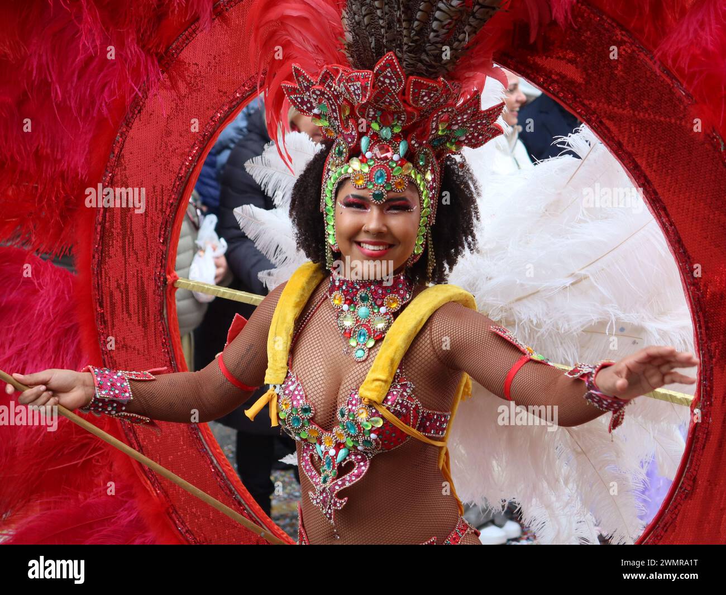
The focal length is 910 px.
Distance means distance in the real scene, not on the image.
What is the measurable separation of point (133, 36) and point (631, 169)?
4.55ft

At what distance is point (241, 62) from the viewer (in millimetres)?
2604

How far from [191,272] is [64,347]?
1.31 meters

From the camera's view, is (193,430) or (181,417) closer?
(181,417)

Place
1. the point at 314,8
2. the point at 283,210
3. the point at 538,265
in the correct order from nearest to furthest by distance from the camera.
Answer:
the point at 314,8
the point at 538,265
the point at 283,210

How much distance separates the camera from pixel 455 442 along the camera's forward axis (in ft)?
9.25

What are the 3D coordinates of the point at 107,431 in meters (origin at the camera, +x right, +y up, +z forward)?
(-0.80, -0.42, 2.86)

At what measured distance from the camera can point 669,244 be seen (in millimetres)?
2240

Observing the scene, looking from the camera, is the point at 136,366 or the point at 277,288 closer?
the point at 277,288

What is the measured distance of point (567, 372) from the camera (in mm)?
1866

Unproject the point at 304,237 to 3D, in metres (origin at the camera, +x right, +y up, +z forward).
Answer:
(-0.15, 0.15, 2.34)

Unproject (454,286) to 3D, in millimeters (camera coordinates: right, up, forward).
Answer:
(222, 26, 2203)

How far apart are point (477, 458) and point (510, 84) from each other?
72.8 inches

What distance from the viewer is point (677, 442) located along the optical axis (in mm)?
2783

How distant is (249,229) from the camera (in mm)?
3223

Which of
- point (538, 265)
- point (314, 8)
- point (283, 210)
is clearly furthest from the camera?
point (283, 210)

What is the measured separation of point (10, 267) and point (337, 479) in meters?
1.33

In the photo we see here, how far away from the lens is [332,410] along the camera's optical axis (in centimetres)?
213

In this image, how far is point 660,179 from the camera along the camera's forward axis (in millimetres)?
2223

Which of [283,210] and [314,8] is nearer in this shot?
[314,8]

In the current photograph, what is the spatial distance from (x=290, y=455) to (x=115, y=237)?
1.10m

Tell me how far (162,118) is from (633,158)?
136 cm

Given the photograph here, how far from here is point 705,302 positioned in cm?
222
